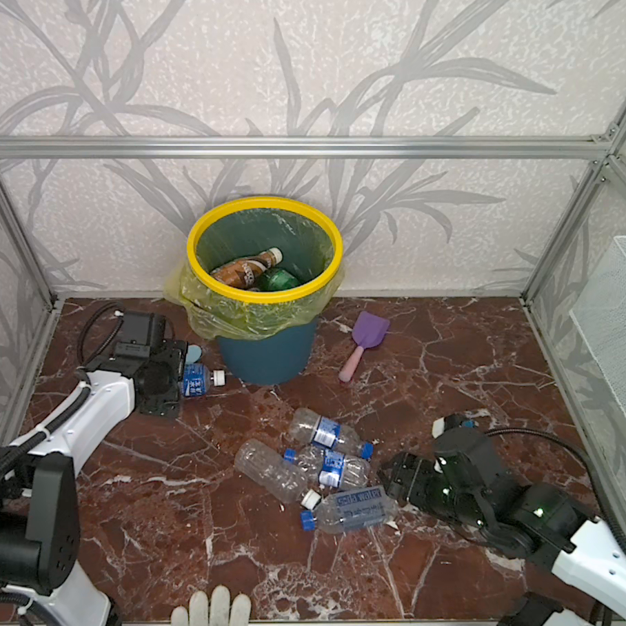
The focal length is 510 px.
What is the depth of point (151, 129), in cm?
96.4
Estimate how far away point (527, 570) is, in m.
0.84
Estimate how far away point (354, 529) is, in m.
0.86
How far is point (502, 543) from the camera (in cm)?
55.8
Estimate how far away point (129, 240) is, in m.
1.16
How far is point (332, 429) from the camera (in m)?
0.94
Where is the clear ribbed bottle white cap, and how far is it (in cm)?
(287, 480), 87.7 cm
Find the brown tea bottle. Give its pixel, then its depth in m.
(237, 274), 0.978 m
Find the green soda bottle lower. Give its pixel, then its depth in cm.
(269, 280), 102.4 cm
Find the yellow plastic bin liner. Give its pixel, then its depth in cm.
(223, 320), 88.1 cm
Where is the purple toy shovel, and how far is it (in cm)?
(370, 330), 116.7 cm
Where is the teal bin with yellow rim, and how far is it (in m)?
(285, 360), 1.113 m
